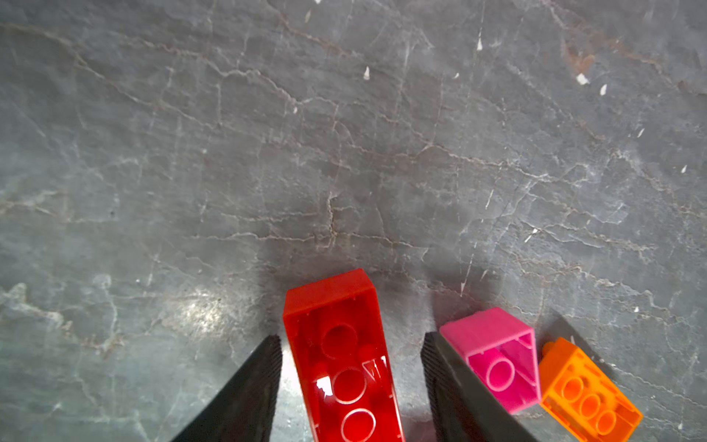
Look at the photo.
Work out how far the spot at pixel x=497, y=134 is from the camera's viewpoint.
a. 4.5 inches b. 9.4 inches
a
Need depth of the spot at pixel x=289, y=230 from the camera.
a. 1.6 inches b. 2.5 inches c. 4.0 inches d. 6.3 inches
c
what is distance of the spot at pixel x=404, y=367 to the camera
a. 9.0 inches b. 4.6 inches c. 2.3 inches
b
How far away from the viewer does the spot at pixel x=218, y=329 sit?
a. 7.4 inches b. 3.9 inches
b
